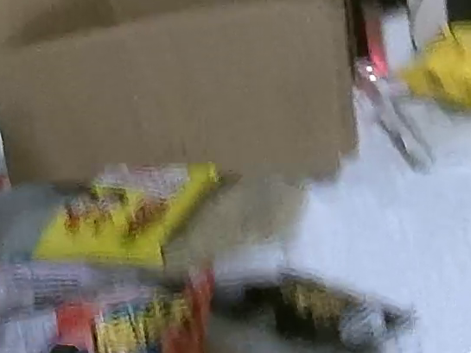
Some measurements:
Give the pixel coordinates of the black-yellow packet.
=> (328, 312)
